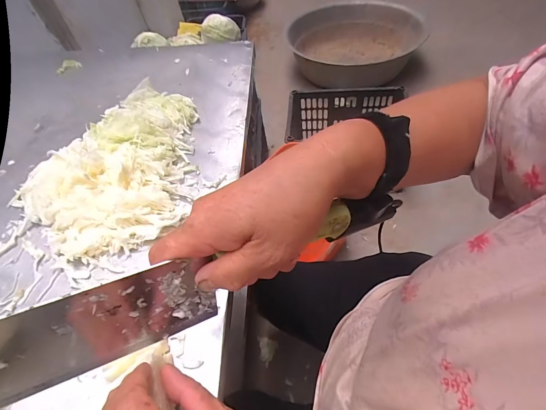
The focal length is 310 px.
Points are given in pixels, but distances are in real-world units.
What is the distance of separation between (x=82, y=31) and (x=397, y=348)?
5.150 ft

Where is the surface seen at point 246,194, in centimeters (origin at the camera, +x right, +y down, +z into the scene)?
(-1.5, -0.6, 18.0)

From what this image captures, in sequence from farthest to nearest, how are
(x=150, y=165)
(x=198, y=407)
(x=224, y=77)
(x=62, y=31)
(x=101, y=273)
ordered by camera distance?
(x=62, y=31), (x=224, y=77), (x=150, y=165), (x=101, y=273), (x=198, y=407)

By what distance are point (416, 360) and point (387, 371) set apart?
0.037 m

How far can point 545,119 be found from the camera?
0.228 metres

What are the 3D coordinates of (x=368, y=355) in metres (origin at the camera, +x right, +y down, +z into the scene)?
(0.101, 0.158, 0.324)

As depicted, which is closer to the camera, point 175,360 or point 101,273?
point 175,360

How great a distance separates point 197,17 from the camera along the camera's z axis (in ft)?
6.581

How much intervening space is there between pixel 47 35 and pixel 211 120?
1.074 metres

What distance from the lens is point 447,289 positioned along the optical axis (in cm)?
25.3

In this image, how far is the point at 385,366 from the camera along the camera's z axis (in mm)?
283

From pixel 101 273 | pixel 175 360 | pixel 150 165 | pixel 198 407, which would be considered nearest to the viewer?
pixel 198 407

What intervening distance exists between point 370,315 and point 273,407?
320 millimetres

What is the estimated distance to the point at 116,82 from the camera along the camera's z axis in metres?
0.509

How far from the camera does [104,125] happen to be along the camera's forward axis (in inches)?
15.73

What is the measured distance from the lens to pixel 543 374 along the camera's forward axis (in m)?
0.164

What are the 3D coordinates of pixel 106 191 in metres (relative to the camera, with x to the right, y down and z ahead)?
(-0.181, -0.015, 0.333)

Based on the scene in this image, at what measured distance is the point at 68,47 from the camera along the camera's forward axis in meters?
1.167

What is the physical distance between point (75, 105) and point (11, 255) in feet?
0.875

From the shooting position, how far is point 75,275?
31.3cm

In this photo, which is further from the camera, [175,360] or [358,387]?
[358,387]

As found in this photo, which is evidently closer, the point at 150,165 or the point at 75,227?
the point at 75,227

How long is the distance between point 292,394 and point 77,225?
32.68 inches
